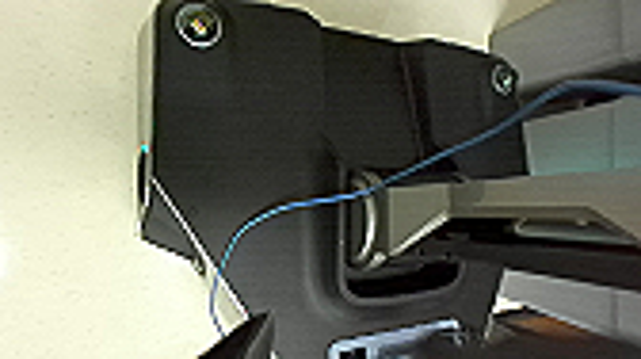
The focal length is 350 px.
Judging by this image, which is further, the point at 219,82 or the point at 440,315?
the point at 440,315

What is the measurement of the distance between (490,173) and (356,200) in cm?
32.3

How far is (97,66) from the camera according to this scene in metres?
0.633

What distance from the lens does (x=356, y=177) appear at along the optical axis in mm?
419

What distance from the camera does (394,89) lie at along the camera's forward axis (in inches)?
23.31

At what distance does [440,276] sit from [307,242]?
0.720ft

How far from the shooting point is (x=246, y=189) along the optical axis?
42.6 cm

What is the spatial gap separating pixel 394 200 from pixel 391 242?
4.4 cm

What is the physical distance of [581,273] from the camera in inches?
8.89

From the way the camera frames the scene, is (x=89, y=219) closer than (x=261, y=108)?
No

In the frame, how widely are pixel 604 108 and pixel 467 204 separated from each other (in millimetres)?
671

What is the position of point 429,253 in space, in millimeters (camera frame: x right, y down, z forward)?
(107, 73, 341)

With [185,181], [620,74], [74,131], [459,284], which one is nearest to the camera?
[185,181]

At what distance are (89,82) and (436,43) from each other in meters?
0.623

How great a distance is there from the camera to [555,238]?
0.259m

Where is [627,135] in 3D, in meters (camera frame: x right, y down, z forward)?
(0.624, -0.090, 0.702)

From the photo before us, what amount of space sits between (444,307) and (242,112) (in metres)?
0.408

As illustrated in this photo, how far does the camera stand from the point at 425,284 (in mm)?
495

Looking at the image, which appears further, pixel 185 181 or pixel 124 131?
pixel 124 131

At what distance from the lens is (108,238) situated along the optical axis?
0.630 metres

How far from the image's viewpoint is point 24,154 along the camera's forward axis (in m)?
0.591

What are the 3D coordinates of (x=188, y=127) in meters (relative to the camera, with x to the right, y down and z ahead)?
(-0.158, -0.062, 0.416)

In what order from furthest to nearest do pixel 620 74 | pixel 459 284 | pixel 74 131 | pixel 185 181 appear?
pixel 620 74 → pixel 74 131 → pixel 459 284 → pixel 185 181
